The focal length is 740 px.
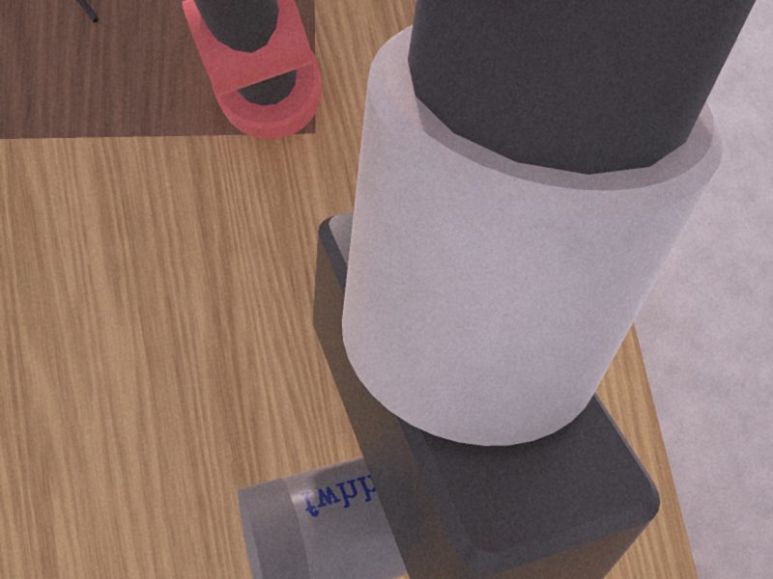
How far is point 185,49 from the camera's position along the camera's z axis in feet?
2.30

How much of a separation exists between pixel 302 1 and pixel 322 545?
0.59m

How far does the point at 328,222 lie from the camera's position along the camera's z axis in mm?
231

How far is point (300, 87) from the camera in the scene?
65.9 cm

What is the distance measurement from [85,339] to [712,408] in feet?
3.48

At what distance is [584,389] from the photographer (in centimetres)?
17.3

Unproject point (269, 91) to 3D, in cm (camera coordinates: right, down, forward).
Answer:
(-10.0, -16.9, 62.8)

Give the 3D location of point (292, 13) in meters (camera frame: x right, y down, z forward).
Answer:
(-0.070, -0.205, 0.549)

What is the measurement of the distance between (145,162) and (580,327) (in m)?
0.61

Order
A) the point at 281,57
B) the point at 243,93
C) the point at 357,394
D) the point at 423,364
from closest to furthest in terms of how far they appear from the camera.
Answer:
1. the point at 423,364
2. the point at 357,394
3. the point at 281,57
4. the point at 243,93

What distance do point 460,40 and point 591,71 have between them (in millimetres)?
22

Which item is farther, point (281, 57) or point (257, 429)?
point (257, 429)

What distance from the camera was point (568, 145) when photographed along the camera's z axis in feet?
0.41

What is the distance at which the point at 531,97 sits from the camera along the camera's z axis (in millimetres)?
118

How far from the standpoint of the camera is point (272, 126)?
0.66 m

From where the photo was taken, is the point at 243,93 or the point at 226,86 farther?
the point at 243,93

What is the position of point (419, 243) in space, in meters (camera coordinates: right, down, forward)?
(0.006, -0.009, 0.141)

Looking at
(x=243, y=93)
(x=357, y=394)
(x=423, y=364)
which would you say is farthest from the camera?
(x=243, y=93)

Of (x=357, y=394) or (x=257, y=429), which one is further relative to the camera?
(x=257, y=429)

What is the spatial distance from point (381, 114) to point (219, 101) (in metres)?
0.56

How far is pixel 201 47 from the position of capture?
1.792 feet

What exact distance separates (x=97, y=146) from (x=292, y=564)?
1.822ft

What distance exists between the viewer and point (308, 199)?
2.236 ft
